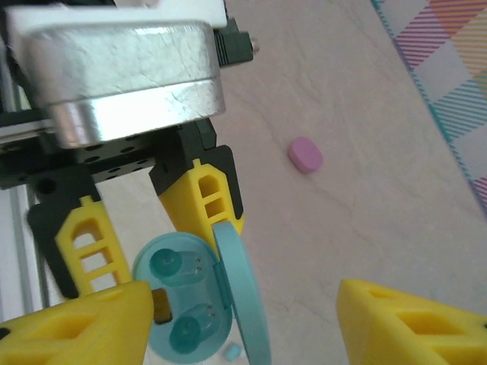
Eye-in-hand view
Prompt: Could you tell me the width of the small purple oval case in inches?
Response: 1.8

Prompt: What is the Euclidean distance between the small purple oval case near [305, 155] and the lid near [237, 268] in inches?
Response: 15.1

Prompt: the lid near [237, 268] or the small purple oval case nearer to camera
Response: lid

